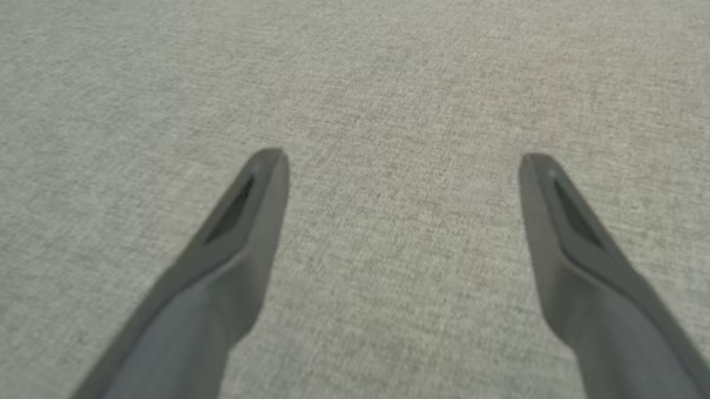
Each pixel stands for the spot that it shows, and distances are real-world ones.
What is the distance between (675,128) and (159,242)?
0.501 feet

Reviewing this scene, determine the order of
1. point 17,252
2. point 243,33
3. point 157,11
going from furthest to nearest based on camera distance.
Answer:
point 157,11
point 243,33
point 17,252

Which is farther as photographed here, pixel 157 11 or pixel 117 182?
pixel 157 11

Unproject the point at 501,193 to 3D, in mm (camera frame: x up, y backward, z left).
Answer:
(2, -156, -40)

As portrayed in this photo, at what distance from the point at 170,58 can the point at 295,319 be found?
14.2 centimetres

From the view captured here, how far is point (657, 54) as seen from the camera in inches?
8.02

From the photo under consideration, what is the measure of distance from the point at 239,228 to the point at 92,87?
16.4 centimetres

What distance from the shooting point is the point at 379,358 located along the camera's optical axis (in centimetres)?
12.7

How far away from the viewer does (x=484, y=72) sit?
0.202 m

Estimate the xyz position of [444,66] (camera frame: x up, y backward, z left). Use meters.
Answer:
(0.049, -0.208, -0.033)

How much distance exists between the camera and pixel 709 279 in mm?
130

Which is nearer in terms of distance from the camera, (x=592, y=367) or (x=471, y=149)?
(x=592, y=367)

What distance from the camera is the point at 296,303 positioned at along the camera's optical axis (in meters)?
0.139

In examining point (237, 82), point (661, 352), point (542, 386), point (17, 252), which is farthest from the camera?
point (237, 82)

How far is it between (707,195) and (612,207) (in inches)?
1.01

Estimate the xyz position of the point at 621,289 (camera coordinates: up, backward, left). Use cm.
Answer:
(-1.2, -7.7, -3.5)

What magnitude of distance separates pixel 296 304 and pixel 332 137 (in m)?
0.061

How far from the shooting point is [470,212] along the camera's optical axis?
0.498 feet

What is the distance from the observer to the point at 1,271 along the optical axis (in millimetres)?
158

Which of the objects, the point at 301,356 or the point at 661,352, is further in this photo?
the point at 301,356

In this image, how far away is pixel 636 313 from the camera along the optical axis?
7.4 cm

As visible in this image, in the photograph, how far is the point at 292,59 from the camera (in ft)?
0.723

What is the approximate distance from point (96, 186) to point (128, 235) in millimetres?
27
